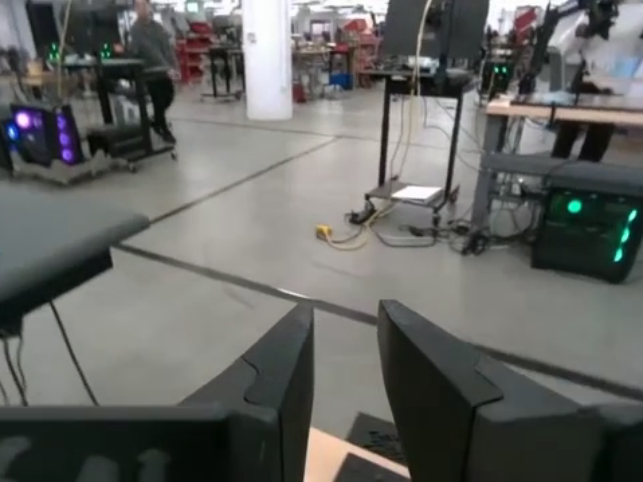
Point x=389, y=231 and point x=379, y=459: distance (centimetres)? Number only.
261.8
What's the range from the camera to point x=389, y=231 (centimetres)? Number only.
294.4
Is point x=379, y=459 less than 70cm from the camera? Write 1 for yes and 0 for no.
1
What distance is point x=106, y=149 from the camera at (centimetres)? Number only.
394.4
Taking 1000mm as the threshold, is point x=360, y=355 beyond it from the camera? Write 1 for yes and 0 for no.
1
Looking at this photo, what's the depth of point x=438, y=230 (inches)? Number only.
113.9
